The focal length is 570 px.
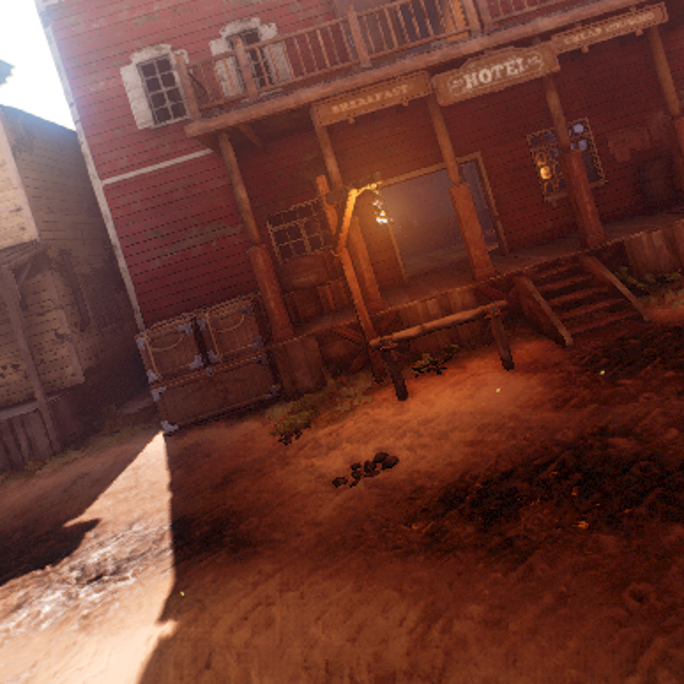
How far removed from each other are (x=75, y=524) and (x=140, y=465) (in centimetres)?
160

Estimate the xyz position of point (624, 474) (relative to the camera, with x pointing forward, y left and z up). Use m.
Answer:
(4.52, -2.19, -0.99)

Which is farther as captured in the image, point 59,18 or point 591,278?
point 59,18

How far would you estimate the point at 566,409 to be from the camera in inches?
236

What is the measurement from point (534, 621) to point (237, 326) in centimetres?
737

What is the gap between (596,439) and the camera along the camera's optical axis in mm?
5192

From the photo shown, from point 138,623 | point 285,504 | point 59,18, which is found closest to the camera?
point 138,623

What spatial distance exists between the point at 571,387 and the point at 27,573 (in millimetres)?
6149

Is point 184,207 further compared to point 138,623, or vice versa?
point 184,207

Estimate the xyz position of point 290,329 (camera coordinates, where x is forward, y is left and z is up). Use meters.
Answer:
(9.78, 0.87, 0.26)

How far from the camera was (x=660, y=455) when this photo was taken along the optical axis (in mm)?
4615

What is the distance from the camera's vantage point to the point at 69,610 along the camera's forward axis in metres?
5.36

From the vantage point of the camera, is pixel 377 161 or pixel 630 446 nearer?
pixel 630 446

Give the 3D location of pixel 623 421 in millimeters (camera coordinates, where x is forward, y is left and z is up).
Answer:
(5338, -2608, -706)

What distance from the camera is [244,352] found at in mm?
10088

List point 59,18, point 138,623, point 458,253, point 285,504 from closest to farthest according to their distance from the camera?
1. point 138,623
2. point 285,504
3. point 59,18
4. point 458,253

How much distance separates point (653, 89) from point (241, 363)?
1052 cm

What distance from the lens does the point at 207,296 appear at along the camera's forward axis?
1251 centimetres

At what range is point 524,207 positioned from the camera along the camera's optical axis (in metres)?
12.0

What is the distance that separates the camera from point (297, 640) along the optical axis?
3.98 meters

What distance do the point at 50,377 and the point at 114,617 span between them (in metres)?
9.10

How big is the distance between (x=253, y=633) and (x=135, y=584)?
1.73m

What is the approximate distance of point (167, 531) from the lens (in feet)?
20.8
